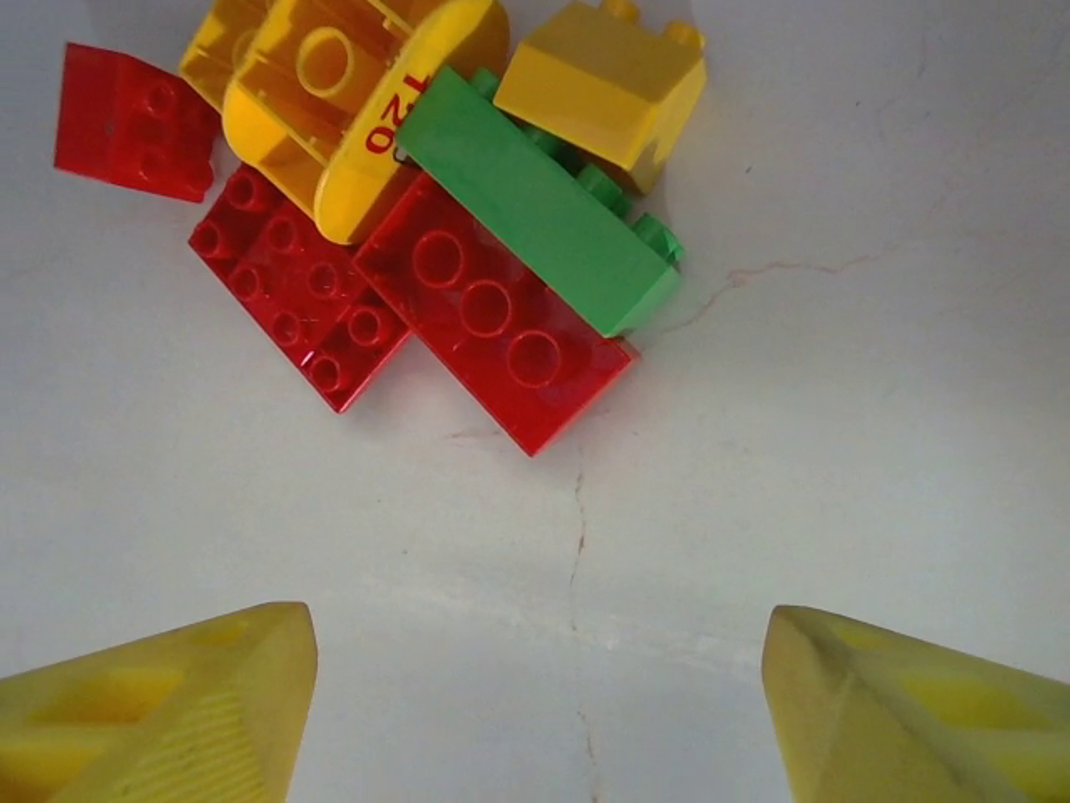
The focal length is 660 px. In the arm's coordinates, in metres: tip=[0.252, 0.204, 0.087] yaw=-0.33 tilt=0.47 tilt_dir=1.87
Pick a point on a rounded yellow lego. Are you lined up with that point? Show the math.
Rounded yellow lego: pixel (320, 76)
Where the gripper would land: (624, 508)
Error right in the picture: about -0.058 m
Error up in the picture: about 0.095 m
Picture right, in the arm's axes = (cos(yaw), sin(yaw)) = (cos(-0.33), sin(-0.33)) = (0.946, -0.324)
Picture up, in the arm's axes = (-sin(yaw), cos(yaw)) = (0.324, 0.946)
Move = error right * picture right + error up * picture up = -0.058 * (0.946, -0.324) + 0.095 * (0.324, 0.946) = (-0.024, 0.109) m
Target = tip + move = (0.252, 0.204) + (-0.024, 0.109) = (0.228, 0.313) m
Distance to move = sqrt((-0.024)^2 + 0.109^2) = 0.112 m
Lined up (within 0.02 m)? 0.112 >= 0.02, so no
